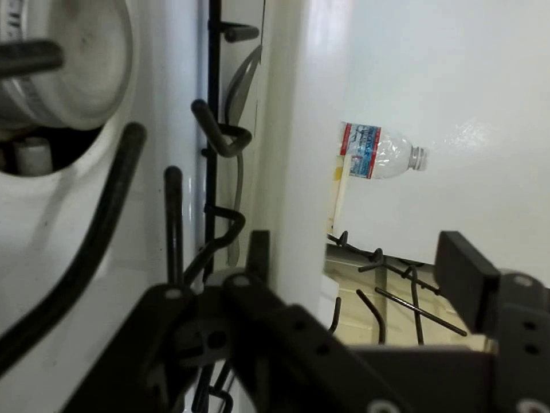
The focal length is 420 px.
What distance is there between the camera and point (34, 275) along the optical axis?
16.5cm

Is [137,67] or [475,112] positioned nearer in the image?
[137,67]

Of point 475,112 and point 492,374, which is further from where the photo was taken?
point 475,112

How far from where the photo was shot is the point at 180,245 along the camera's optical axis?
0.172m

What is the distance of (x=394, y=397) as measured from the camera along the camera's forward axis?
7.2cm

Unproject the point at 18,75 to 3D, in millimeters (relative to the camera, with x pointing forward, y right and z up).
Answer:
(79, -48, 24)

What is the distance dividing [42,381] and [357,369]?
16.0 cm

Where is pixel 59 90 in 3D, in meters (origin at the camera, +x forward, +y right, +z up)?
(0.134, -0.068, 0.037)

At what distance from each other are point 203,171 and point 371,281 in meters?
0.453

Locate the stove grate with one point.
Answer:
[101, 229]

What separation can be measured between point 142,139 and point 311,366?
83 mm

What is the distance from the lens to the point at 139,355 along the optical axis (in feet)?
0.296

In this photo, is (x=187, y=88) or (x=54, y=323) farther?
(x=187, y=88)

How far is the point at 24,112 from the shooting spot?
5.37 inches

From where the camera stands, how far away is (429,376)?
0.087m

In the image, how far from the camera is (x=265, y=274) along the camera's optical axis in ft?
0.426

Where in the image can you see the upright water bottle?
(387, 152)

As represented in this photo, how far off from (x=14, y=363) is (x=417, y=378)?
0.282 ft

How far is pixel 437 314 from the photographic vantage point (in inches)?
23.43
